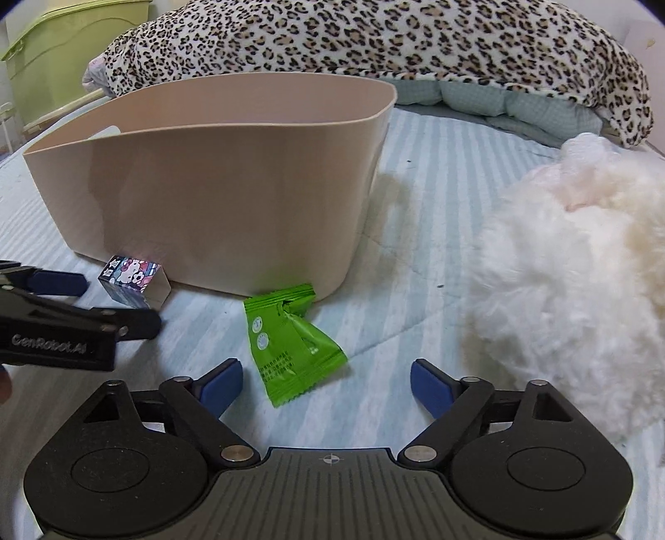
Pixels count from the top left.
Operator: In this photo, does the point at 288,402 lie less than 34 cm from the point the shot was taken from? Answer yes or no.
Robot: yes
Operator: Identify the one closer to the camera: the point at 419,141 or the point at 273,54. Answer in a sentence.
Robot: I'd say the point at 419,141.
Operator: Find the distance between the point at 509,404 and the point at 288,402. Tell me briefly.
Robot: About 10 cm.
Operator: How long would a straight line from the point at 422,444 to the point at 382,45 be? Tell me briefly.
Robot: Straight line: 61 cm.
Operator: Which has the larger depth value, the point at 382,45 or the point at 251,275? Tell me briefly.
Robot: Looks like the point at 382,45.
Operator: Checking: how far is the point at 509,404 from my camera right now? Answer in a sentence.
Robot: It's about 8 cm away.
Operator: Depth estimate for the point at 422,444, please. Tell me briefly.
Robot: Roughly 6 cm from the viewpoint.
